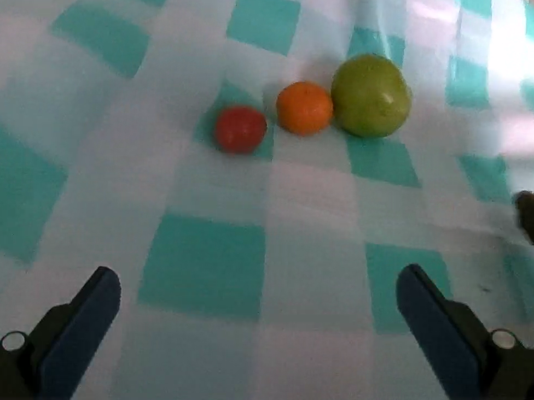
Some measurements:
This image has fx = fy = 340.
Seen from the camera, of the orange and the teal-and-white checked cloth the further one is the orange.
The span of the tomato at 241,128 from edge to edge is 3.2 cm.
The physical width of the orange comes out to 3.9 cm.
